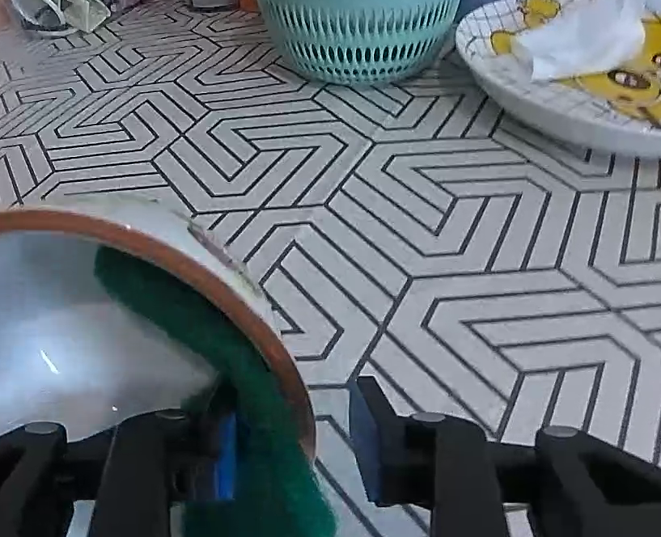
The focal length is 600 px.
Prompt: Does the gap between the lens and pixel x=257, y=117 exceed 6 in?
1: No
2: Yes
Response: 2

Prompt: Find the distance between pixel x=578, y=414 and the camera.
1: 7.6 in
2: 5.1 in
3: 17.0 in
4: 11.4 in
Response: 1

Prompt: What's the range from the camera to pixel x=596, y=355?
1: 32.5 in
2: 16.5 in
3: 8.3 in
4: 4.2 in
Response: 3

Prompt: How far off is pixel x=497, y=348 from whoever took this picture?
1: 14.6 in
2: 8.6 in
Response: 2

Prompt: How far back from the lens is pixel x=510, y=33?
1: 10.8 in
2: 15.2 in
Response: 2

